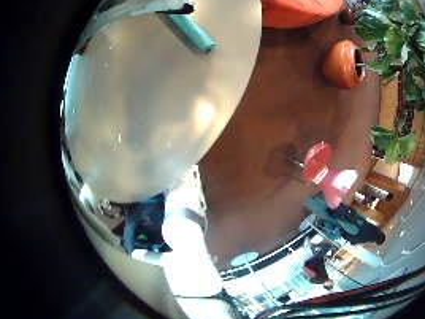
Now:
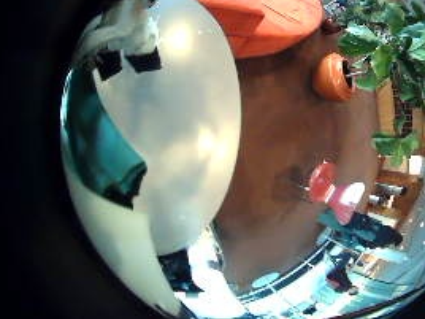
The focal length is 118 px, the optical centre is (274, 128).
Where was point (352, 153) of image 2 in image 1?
[348, 145]
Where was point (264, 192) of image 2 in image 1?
[257, 164]
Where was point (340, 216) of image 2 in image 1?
[329, 199]
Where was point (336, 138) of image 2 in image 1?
[336, 126]
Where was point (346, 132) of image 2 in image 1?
[346, 123]
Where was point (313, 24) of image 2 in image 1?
[332, 8]
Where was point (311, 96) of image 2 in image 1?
[319, 78]
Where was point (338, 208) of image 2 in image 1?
[329, 191]
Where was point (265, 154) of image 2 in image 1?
[265, 125]
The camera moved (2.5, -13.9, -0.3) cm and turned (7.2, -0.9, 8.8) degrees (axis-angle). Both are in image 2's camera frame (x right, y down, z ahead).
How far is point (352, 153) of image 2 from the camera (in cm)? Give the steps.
Same point in image 1: (348, 145)
Lens distortion: too large to triangulate
Depth ≈ 243.2 cm
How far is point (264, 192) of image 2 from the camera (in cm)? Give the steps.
Same point in image 1: (257, 164)
Lens distortion: too large to triangulate
Depth ≈ 121.7 cm
